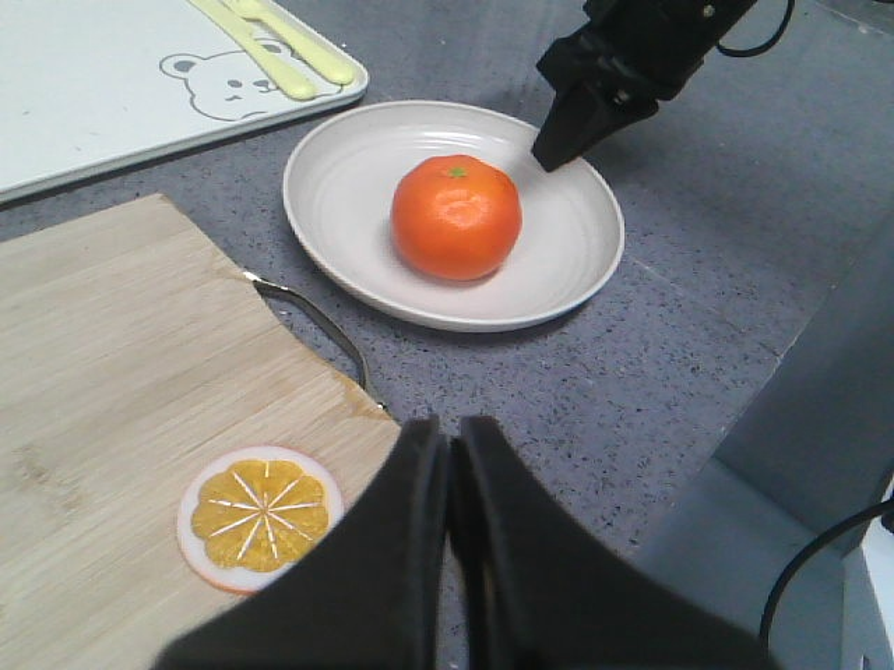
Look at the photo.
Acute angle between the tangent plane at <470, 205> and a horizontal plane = 34°
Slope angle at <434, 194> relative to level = 35°
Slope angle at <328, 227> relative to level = 32°
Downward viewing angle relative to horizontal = 46°
